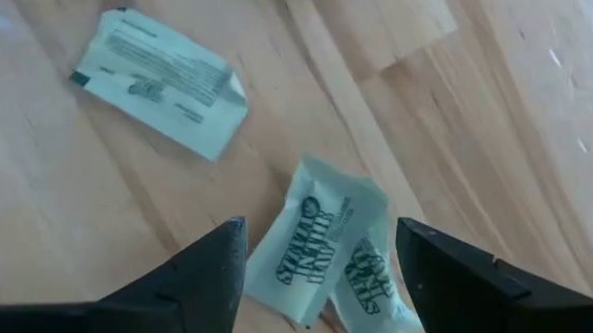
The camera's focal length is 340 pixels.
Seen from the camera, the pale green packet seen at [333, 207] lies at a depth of 12.6 cm.
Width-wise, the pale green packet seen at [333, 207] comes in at 3.1 cm.
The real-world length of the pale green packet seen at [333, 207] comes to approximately 5.8 cm.
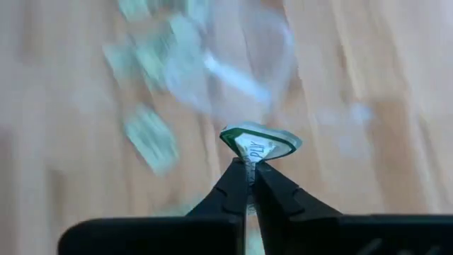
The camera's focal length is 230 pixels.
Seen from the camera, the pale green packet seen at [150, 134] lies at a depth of 22.2 cm.
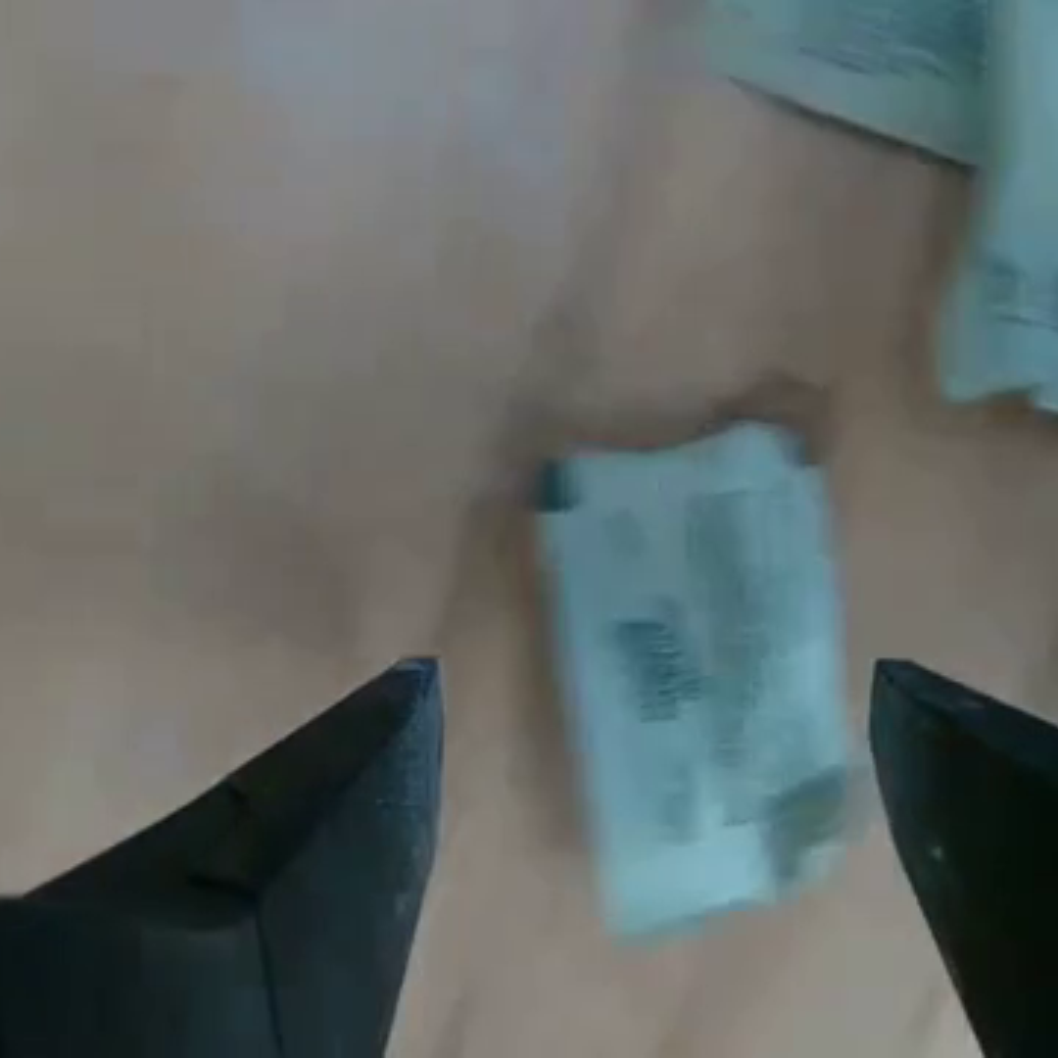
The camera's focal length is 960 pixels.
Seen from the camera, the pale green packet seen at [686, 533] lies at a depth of 11.8 cm.
